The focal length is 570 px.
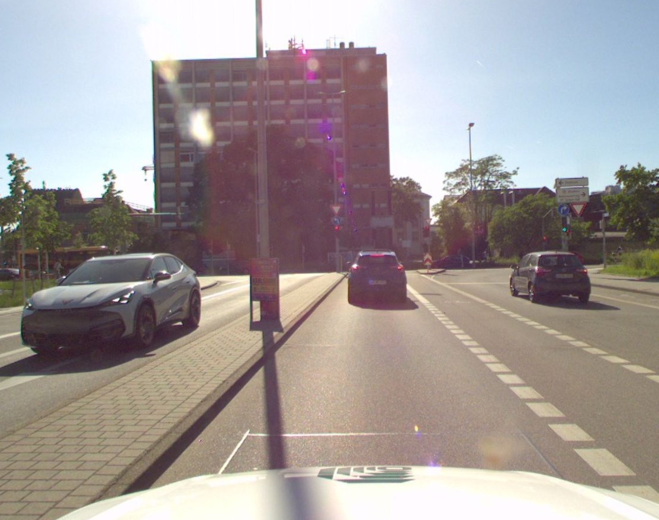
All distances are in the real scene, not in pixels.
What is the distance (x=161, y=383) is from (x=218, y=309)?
32.3ft

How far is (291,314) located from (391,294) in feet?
16.3

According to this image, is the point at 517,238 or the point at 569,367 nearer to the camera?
the point at 569,367

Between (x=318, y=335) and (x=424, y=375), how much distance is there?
4016 millimetres

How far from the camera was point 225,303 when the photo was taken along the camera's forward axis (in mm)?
18272

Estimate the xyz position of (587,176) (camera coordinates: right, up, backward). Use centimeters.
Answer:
(1379, 441, -2989)

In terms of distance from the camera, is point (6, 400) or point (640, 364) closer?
point (6, 400)

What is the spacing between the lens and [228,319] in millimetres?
13334

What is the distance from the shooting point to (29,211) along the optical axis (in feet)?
78.2

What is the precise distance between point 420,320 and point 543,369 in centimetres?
548

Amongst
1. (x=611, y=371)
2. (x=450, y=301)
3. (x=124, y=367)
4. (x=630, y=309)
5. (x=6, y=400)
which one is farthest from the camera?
(x=450, y=301)

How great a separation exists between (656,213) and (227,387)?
7011 cm

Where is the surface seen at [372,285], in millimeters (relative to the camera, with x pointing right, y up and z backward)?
(1283, -719, -16628)

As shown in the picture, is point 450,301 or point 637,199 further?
point 637,199

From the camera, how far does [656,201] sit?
213 ft

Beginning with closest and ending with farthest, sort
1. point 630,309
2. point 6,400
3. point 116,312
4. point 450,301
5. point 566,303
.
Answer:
point 6,400
point 116,312
point 630,309
point 566,303
point 450,301

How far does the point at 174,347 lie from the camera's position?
874 cm

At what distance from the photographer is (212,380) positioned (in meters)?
6.44

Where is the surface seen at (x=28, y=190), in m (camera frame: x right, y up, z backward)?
(-12.24, 2.83, -24.07)

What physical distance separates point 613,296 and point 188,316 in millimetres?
13942

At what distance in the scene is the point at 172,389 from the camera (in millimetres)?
6098

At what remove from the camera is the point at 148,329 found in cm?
977

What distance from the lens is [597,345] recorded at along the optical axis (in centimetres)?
918
